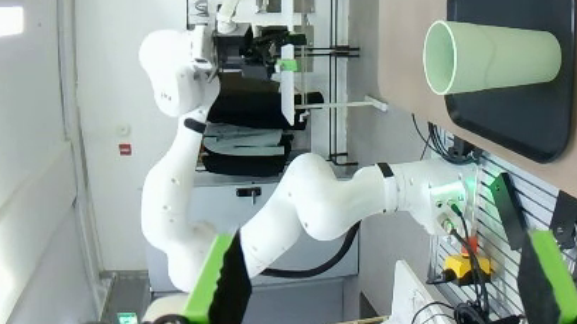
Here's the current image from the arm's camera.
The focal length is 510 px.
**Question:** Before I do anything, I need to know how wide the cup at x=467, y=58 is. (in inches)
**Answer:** 2.9

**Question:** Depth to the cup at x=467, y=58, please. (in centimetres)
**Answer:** 55.1

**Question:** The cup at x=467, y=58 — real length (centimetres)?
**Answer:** 17.5

